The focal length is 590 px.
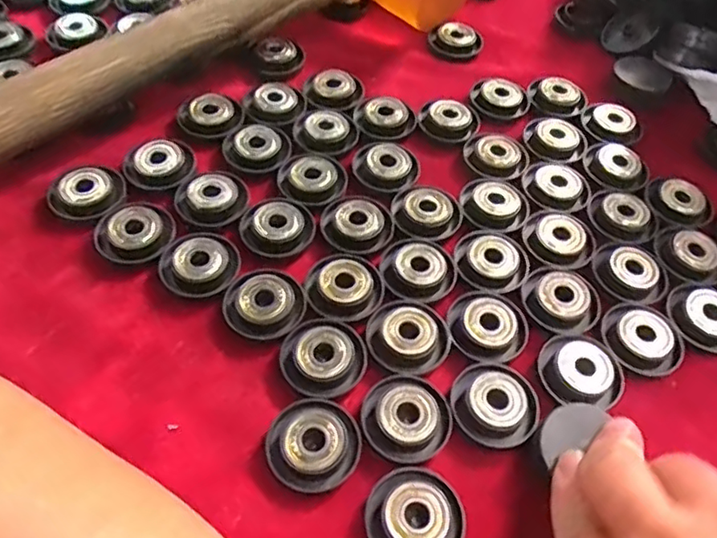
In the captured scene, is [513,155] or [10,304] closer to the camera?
[10,304]

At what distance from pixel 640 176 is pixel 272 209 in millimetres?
188

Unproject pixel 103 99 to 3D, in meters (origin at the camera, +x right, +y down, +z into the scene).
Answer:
(-0.122, -0.081, 0.283)

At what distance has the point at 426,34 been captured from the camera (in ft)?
1.200

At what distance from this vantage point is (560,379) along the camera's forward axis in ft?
0.769

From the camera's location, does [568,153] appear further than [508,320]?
Yes

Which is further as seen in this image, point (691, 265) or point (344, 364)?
point (691, 265)

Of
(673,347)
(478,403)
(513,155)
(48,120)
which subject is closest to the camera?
(478,403)

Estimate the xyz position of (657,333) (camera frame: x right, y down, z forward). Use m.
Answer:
(0.124, 0.027, 0.244)

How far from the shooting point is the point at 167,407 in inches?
8.76

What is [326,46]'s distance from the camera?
344 mm

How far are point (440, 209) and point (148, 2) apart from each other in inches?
8.95

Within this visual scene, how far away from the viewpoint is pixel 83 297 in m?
0.244

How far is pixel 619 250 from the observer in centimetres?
26.8

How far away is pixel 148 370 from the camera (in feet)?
0.758

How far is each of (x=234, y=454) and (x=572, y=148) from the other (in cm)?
22.7

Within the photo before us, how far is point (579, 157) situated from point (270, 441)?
213 millimetres

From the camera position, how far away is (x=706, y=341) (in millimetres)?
250

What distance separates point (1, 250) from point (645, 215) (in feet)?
0.970

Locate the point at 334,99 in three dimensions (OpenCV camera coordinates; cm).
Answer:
(-1.3, -9.2, 31.9)

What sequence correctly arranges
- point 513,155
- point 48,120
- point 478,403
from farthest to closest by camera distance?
point 513,155 > point 48,120 > point 478,403

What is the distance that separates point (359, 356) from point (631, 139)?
0.202m

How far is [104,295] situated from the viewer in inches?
9.74
